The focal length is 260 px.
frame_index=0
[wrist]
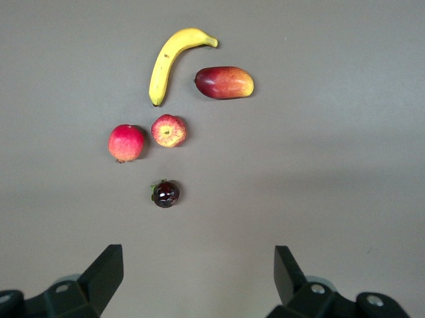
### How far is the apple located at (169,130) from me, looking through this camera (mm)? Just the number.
529

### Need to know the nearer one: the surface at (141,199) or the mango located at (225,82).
mango located at (225,82)

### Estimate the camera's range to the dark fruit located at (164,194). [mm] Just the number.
568

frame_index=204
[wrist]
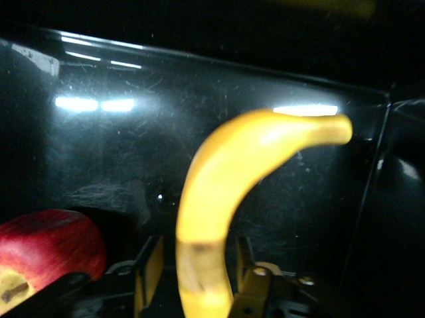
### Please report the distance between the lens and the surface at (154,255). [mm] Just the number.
140

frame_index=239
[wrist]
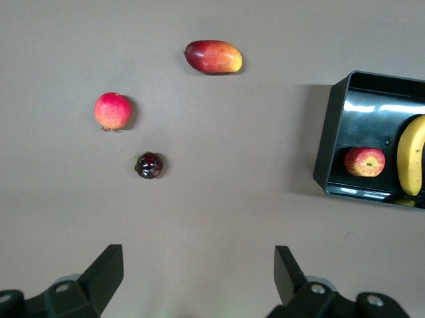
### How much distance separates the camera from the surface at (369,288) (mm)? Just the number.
637

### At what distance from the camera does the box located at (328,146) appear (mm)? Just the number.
529

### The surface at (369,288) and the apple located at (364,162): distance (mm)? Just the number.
344

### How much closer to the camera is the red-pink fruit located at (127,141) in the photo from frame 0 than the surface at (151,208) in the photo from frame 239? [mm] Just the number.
101

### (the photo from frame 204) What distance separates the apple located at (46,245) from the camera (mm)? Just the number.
143

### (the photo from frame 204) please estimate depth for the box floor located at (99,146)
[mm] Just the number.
192

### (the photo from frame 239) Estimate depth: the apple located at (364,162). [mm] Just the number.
527

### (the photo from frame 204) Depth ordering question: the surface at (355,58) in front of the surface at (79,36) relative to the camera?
yes

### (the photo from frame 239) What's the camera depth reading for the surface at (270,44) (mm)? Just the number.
565

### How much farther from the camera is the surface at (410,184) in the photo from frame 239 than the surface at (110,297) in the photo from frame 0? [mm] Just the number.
419

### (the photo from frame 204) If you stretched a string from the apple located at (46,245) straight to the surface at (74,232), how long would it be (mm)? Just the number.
19

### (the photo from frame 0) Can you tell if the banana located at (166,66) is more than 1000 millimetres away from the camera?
no

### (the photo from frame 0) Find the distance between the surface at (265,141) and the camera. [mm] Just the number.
583

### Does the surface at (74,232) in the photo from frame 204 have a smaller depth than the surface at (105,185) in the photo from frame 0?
yes

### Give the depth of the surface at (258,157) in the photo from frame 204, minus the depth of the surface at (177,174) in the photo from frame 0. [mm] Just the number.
-468

